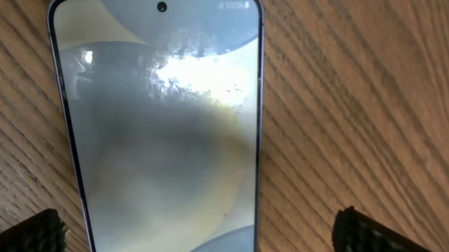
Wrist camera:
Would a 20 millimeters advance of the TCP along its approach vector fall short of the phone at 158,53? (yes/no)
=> yes
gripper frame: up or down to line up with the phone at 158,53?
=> up
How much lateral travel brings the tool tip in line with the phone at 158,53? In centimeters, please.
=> left 1.2 centimeters
